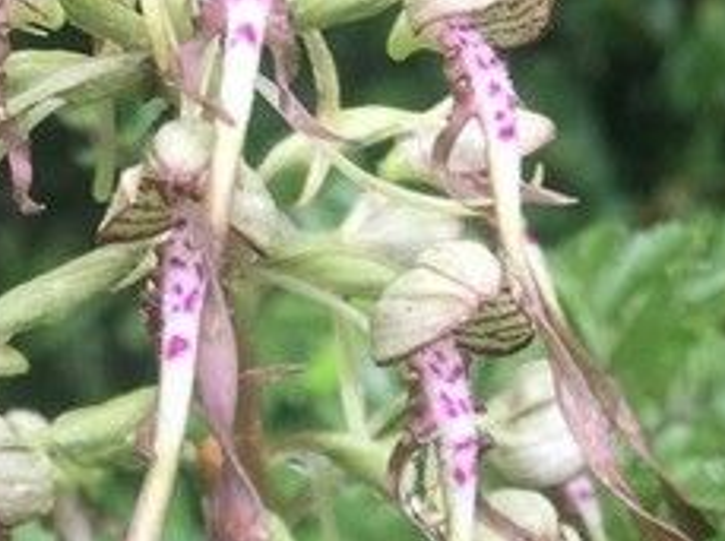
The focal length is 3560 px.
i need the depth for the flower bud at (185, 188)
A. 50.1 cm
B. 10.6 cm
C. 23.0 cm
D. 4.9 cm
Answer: C
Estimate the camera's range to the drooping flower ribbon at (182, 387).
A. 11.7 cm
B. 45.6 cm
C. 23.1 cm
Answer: C
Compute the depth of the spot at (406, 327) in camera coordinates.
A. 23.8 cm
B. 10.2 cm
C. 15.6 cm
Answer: A
